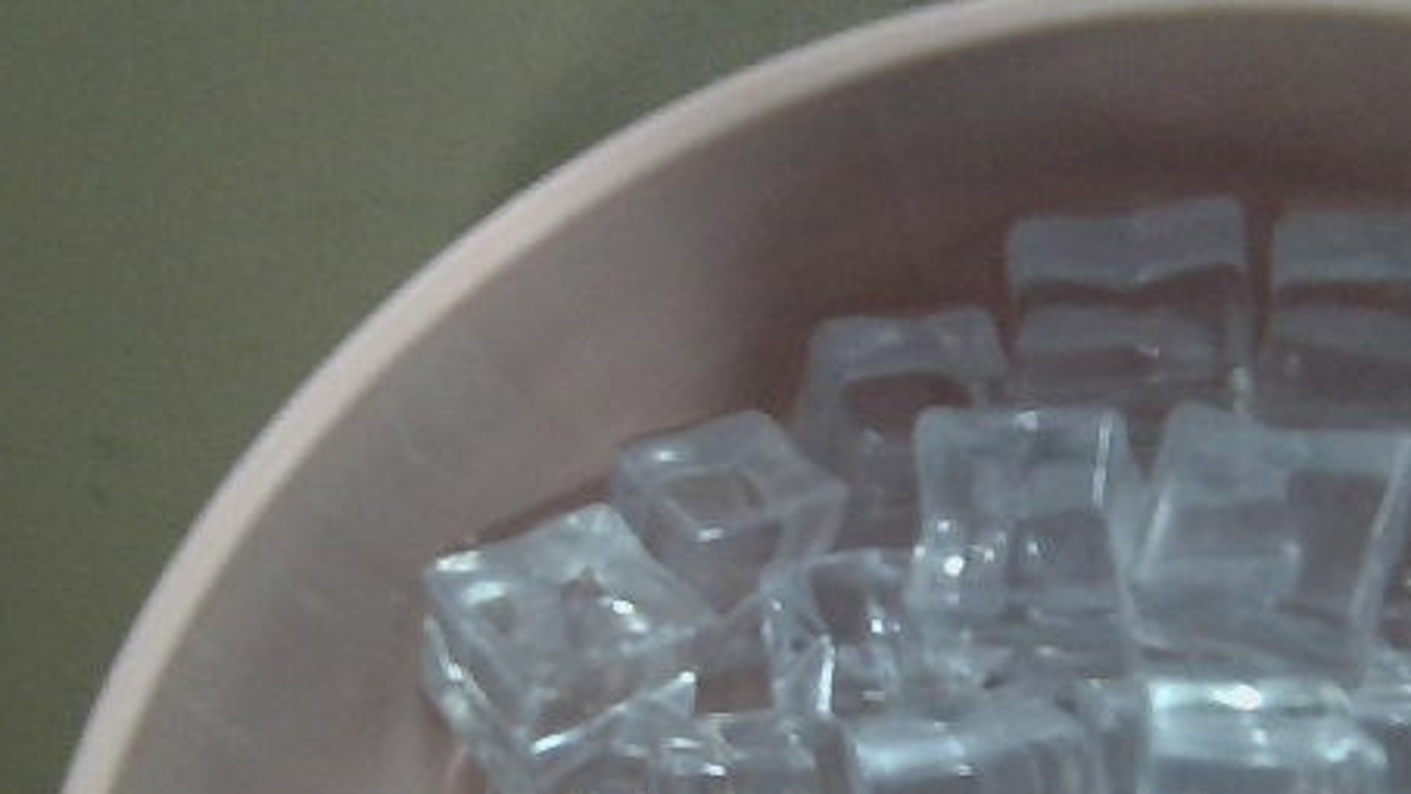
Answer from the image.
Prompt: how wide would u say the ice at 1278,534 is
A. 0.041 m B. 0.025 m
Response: B

